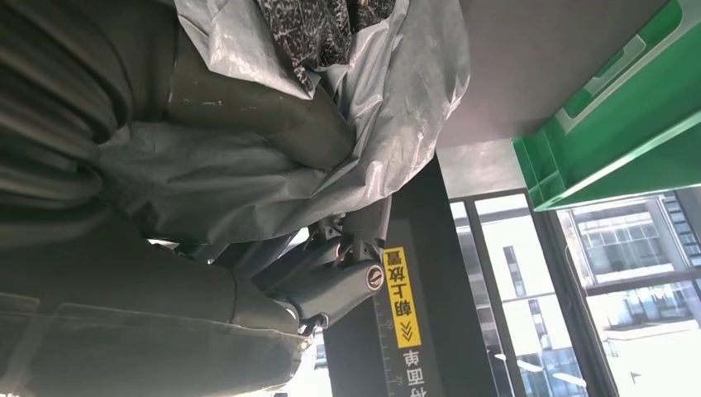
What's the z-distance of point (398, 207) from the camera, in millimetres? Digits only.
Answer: 334
